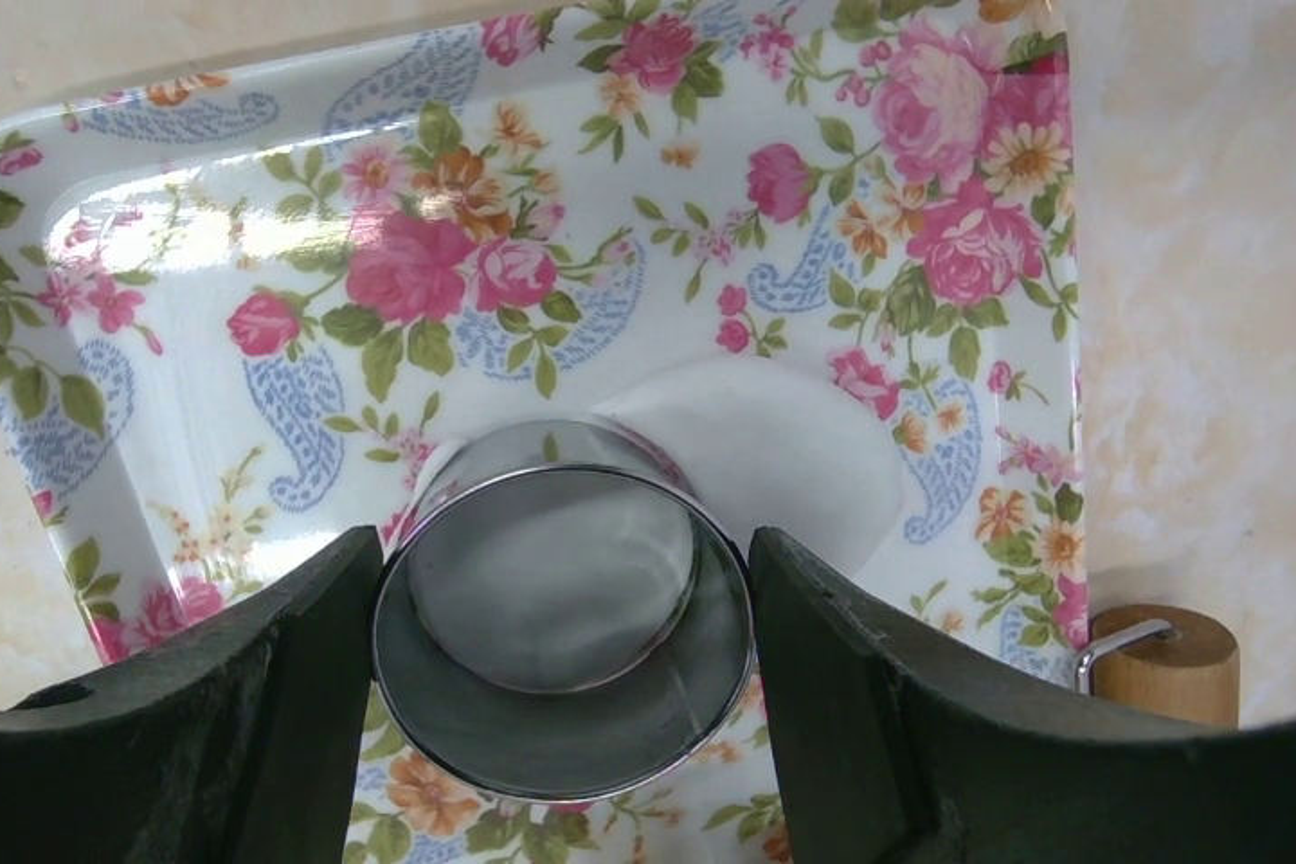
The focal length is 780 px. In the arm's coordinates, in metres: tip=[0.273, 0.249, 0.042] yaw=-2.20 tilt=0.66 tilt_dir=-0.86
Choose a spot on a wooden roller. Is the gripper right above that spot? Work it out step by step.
Wooden roller: at (1172, 675)
Where the gripper would land: (562, 523)
Gap right in the image ≈ 0.148 m
Gap up in the image ≈ -0.044 m
Image right, in the arm's axes = (cos(yaw), sin(yaw)) = (cos(-2.20), sin(-2.20)) = (-0.589, -0.808)
Image up, in the arm's axes = (-sin(yaw), cos(yaw)) = (0.808, -0.589)
Move = gap right × image right + gap up × image up = 0.148 × (-0.589, -0.808) + (-0.044) × (0.808, -0.589) = (-0.123, -0.094) m
Goal = tip + move = (0.273, 0.249) + (-0.123, -0.094) = (0.150, 0.155) m
Length of the move = √((-0.123)² + (-0.094)²) = 0.155 m
Lined up (within 0.02 m)? 0.155 ≥ 0.02, so no
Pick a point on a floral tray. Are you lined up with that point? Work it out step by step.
Floral tray: at (303, 260)
Where the gripper would land: (562, 523)
Gap right in the image ≈ -0.050 m
Gap up in the image ≈ 0.053 m
Image right, in the arm's axes = (cos(yaw), sin(yaw)) = (cos(-2.20), sin(-2.20)) = (-0.589, -0.808)
Image up, in the arm's axes = (-sin(yaw), cos(yaw)) = (0.808, -0.589)
Move = gap right × image right + gap up × image up = -0.050 × (-0.589, -0.808) + 0.053 × (0.808, -0.589) = (0.072, 0.009) m
Goal = tip + move = (0.273, 0.249) + (0.072, 0.009) = (0.345, 0.258) m
Length of the move = √(0.072² + 0.009²) = 0.073 m
Lined up (within 0.02 m)? 0.073 ≥ 0.02, so no
